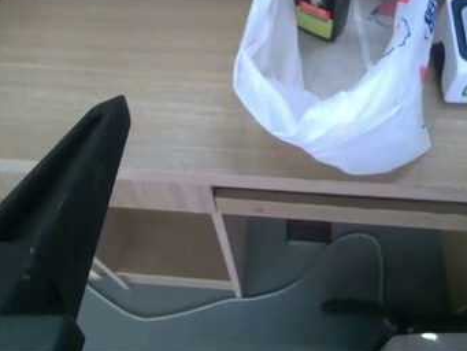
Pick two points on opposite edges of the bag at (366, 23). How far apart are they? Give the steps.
Physical size ≈ 17.2 cm
Edge pixels: (248, 17), (432, 27)
Apparent size = √((432 − 248)² + (27 − 17)²) = 184 px
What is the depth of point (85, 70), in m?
0.531
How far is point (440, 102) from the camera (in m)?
0.497
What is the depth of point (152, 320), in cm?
101.8
